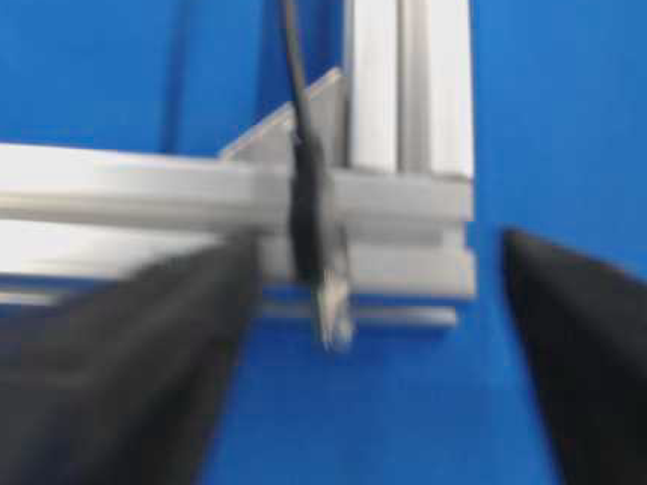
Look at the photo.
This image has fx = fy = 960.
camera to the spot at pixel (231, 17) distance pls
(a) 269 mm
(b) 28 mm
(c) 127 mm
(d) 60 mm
a
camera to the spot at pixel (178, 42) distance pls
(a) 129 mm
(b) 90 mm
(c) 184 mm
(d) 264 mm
d
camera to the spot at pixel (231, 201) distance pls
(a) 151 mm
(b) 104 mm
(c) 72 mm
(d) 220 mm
d
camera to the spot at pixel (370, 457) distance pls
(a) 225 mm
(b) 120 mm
a
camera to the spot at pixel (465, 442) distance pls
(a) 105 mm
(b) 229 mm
b
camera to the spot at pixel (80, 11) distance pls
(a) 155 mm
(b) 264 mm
b
